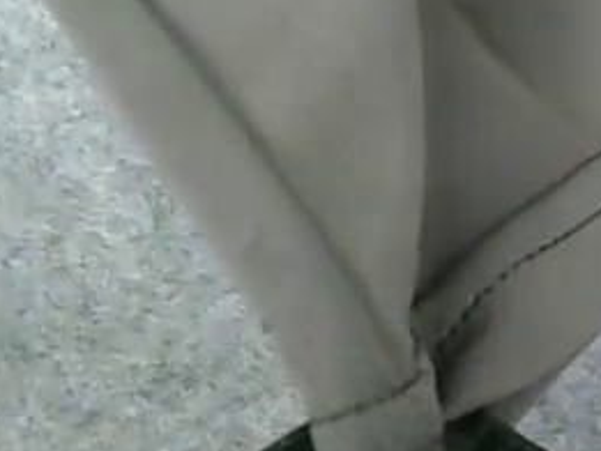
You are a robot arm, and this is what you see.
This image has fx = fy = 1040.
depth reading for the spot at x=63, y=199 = 213 mm
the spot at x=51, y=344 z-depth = 227 mm
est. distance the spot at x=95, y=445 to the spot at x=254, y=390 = 39 mm
